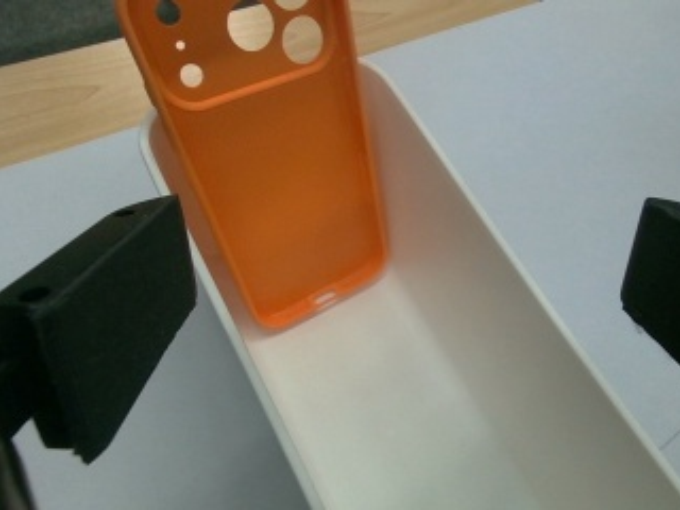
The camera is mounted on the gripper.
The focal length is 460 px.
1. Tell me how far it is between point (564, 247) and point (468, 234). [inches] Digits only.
5.0
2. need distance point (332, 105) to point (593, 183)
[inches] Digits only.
7.9
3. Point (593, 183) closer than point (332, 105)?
No.
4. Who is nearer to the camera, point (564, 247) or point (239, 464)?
point (239, 464)
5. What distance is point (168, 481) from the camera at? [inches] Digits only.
7.8
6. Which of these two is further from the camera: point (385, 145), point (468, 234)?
point (385, 145)
